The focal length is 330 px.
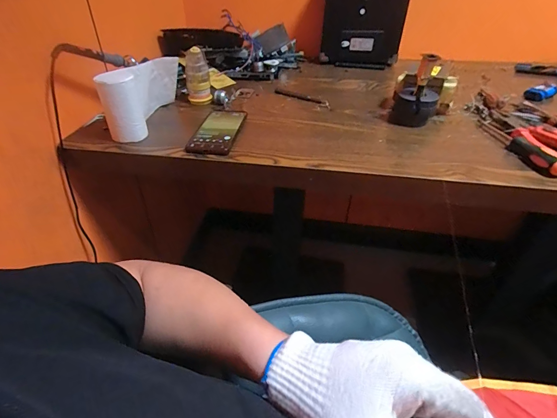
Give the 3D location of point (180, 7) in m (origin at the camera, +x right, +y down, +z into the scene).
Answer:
(-0.227, -0.463, 0.740)

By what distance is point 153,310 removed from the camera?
324 millimetres

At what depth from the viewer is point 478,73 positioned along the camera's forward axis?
2.743ft

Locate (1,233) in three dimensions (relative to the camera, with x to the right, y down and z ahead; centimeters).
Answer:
(-48.4, 4.3, 53.3)

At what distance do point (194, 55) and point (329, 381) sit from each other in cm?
61.9

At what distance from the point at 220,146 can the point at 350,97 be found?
346 millimetres

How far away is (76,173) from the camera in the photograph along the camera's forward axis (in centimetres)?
61.5

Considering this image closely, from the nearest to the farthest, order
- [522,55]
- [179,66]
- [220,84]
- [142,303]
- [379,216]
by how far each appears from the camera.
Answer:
[142,303] → [179,66] → [220,84] → [522,55] → [379,216]

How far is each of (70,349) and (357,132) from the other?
0.519 meters

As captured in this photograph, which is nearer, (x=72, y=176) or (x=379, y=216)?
(x=72, y=176)

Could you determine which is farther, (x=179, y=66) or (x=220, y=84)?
(x=220, y=84)

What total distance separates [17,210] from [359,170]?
58.8 centimetres

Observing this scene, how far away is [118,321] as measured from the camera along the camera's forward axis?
0.963 ft

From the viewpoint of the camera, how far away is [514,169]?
504mm

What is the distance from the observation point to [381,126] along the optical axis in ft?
2.006

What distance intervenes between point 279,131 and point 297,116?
7.2 cm

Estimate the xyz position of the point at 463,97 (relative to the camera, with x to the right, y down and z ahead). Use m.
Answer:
(0.388, -0.236, 0.734)

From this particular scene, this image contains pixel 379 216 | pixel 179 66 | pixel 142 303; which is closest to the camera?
pixel 142 303

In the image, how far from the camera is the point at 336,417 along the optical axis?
0.229m

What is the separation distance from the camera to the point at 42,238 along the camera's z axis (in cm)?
58.8

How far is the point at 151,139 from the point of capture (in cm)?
57.3

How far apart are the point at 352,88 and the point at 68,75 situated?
60.3cm

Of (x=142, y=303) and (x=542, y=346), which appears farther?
(x=542, y=346)
